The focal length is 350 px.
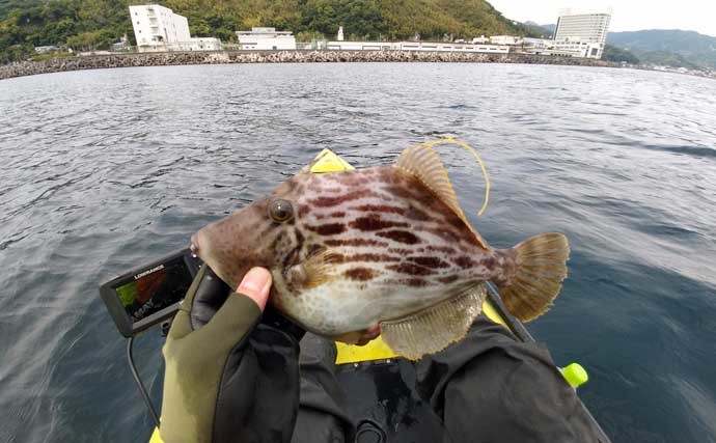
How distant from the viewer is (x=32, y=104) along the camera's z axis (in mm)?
30812

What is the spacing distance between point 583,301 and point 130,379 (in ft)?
22.3

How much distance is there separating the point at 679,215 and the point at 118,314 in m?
11.5

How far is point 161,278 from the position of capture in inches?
134

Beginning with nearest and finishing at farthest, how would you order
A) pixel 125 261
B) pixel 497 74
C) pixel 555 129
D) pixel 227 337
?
pixel 227 337 < pixel 125 261 < pixel 555 129 < pixel 497 74

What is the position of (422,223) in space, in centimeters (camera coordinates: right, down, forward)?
(35, 1, 193)

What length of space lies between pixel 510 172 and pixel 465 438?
10346mm

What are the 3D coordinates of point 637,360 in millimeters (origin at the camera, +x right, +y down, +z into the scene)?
(3678, 1829, 4652)

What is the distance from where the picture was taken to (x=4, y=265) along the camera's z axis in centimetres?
751

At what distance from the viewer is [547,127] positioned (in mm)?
18422

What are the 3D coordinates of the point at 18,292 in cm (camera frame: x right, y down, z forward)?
(-639, 133, 665)

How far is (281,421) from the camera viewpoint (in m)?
2.05

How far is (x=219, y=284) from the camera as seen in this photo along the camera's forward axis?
2.18 m

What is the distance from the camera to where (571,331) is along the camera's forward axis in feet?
16.9

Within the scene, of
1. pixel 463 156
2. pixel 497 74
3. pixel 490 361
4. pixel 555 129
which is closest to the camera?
pixel 490 361

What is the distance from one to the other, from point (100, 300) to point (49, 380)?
63.9 inches

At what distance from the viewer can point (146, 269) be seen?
3213mm

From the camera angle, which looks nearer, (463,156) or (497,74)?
(463,156)

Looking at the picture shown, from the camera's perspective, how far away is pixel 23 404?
445cm

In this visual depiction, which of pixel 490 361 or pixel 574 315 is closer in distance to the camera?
pixel 490 361

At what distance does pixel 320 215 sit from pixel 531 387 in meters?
1.90

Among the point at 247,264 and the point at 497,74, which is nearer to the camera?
the point at 247,264

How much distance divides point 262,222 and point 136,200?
10372 millimetres
